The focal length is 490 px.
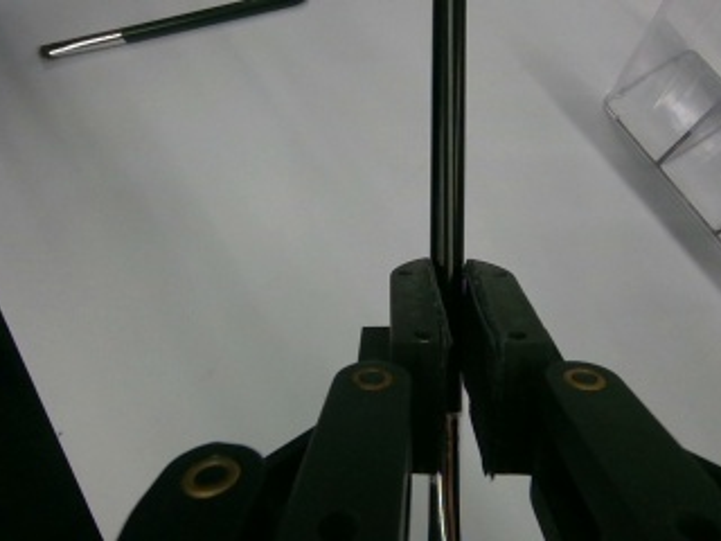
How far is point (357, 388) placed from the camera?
0.07 meters

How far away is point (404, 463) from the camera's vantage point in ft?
0.18

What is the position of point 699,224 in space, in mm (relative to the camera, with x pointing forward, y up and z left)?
(213, 21, -157)

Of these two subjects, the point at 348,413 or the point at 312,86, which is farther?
the point at 312,86

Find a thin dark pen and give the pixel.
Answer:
(447,136)

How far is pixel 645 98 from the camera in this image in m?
0.20

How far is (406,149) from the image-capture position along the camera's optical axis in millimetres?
242

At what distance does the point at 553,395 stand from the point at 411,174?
0.19 meters

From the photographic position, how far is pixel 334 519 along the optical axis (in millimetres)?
48

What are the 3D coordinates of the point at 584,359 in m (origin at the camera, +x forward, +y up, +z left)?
(0.207, -0.039, -0.099)

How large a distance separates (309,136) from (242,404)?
0.13m

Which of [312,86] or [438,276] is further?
[312,86]

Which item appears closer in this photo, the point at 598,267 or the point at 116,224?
the point at 598,267

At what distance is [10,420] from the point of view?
269 millimetres

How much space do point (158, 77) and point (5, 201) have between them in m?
0.10

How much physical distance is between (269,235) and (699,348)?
0.665 feet

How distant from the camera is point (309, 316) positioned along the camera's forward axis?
0.752 ft

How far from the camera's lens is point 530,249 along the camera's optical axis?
0.727ft
